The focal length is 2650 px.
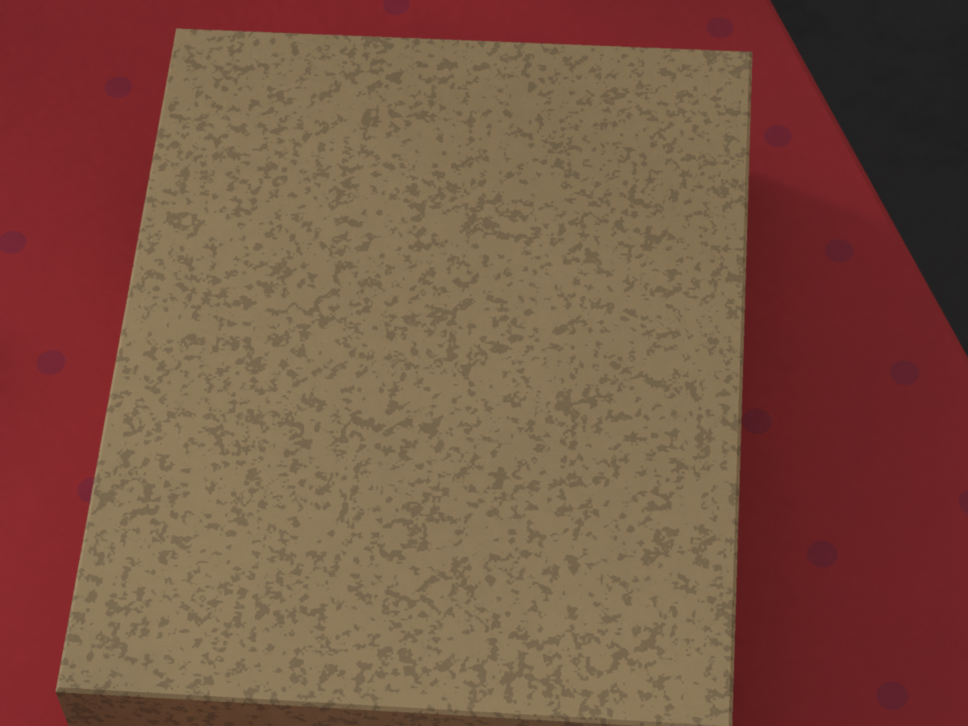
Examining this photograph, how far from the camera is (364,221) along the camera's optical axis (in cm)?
64.2

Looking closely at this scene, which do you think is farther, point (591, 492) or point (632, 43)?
point (632, 43)

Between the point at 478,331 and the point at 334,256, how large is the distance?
0.041 meters

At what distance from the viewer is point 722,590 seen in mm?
584

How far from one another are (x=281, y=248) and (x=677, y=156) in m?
0.100

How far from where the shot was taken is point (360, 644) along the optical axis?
1.903 ft

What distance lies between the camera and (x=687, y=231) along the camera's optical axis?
0.637 metres

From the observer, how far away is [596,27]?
0.737 metres

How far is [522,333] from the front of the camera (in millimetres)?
623

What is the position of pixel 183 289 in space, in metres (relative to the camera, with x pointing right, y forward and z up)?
(-0.072, 0.633, 0.018)

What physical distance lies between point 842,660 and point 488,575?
0.097 metres

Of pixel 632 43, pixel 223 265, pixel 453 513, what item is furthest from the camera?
pixel 632 43

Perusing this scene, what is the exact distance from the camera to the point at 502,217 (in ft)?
2.104

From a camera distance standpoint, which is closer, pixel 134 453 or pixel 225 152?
pixel 134 453

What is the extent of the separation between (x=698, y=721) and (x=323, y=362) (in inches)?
4.93

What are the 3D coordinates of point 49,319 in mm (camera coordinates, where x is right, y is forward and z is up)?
(-113, 690, 11)

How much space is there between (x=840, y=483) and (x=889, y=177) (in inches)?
32.44

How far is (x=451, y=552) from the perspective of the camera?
592mm

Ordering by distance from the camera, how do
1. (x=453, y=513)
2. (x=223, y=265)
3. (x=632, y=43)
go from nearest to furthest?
1. (x=453, y=513)
2. (x=223, y=265)
3. (x=632, y=43)

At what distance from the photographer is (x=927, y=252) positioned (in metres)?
1.429

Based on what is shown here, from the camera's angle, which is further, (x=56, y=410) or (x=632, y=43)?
(x=632, y=43)

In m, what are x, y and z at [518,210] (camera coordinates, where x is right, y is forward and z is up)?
(0.008, 0.642, 0.037)

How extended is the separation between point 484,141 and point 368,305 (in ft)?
0.182
